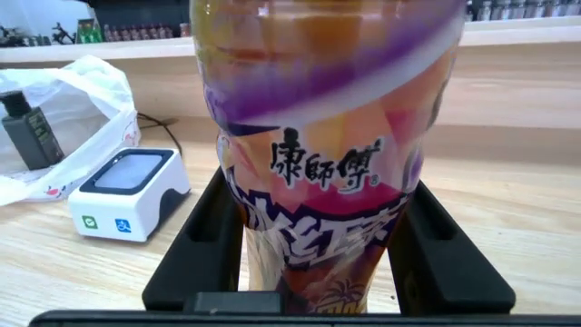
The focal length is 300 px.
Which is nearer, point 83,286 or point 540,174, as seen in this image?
point 83,286

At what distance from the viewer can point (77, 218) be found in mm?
347

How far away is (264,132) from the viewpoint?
0.066 meters

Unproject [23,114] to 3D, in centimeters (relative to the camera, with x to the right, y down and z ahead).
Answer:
(-44.2, -8.2, 49.7)

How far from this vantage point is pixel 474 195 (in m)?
0.369

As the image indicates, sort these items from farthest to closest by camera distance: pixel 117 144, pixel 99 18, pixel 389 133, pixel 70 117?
pixel 99 18 > pixel 70 117 > pixel 117 144 > pixel 389 133

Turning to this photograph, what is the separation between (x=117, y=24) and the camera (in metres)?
2.075

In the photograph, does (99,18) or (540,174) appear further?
(99,18)

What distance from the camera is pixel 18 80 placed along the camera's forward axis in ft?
1.735

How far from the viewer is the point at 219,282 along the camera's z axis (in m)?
0.071

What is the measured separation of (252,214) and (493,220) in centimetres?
35.0

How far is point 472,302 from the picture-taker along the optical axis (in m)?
0.065

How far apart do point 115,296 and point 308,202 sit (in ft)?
0.987

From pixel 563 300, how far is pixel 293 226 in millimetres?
307

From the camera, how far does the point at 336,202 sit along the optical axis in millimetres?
74

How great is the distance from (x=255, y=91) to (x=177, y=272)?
0.156ft

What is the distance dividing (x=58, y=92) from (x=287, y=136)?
26.06 inches

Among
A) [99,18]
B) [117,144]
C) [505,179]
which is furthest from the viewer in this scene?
[99,18]

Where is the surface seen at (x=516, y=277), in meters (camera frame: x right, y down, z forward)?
(0.211, 0.105, 0.274)

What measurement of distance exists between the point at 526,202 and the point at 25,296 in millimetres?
557

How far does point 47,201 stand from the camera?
0.441m

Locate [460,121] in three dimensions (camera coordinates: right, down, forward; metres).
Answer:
(0.308, -0.076, 0.529)

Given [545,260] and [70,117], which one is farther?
[70,117]
